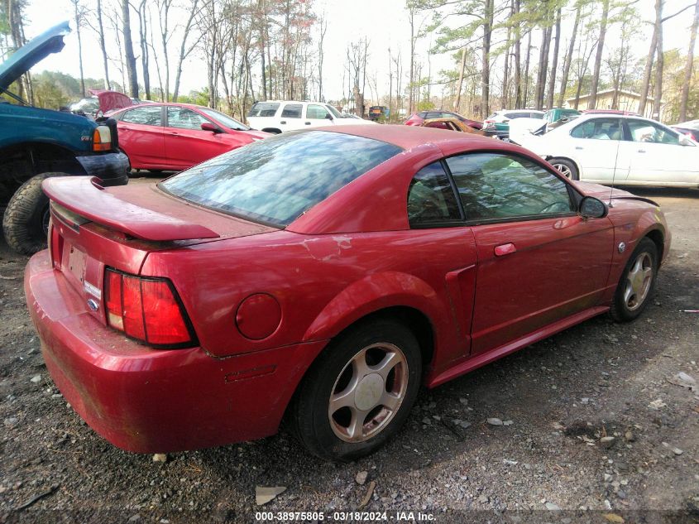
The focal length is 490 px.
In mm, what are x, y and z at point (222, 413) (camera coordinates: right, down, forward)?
(-453, 542, 1759)

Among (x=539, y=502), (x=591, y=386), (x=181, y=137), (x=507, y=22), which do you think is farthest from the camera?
(x=507, y=22)

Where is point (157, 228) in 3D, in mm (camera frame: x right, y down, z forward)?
(-636, -112, 1630)

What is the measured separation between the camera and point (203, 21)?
83.1 feet

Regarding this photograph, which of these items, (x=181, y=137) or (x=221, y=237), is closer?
(x=221, y=237)

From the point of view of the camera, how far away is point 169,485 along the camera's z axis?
2002mm

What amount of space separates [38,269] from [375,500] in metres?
1.94

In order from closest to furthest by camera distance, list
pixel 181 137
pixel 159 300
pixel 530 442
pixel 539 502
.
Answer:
pixel 159 300
pixel 539 502
pixel 530 442
pixel 181 137

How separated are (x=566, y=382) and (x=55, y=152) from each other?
5.05 meters

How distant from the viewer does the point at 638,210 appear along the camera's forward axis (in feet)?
11.9

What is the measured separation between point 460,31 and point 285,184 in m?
30.7

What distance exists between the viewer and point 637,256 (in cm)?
368

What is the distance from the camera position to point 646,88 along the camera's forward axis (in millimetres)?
25797

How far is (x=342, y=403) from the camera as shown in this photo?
2072mm

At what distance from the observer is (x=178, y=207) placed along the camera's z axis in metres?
2.32

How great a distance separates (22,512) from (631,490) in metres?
2.42

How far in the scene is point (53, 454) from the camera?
2145 mm

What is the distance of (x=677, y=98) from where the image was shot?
144 ft

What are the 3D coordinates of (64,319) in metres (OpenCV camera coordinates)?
(-1.11, 0.22, 1.91)

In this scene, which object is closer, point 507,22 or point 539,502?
point 539,502

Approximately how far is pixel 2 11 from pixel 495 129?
2720cm

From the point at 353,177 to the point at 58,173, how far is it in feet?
12.7

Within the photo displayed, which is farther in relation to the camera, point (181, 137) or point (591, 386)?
point (181, 137)
